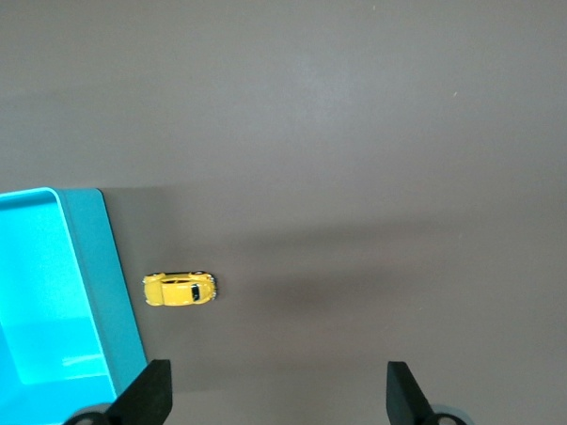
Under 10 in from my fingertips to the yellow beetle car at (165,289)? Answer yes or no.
no
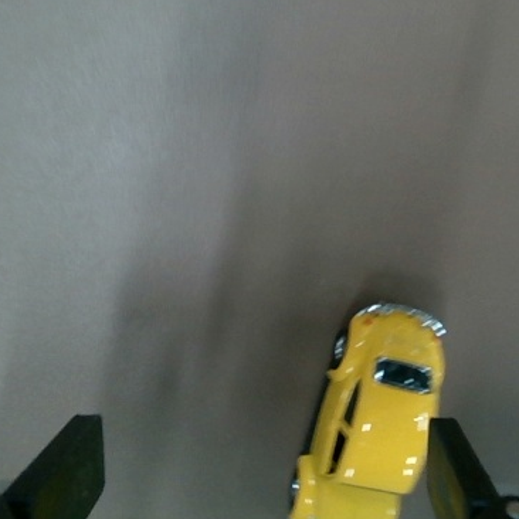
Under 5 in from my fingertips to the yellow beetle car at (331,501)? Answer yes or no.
yes
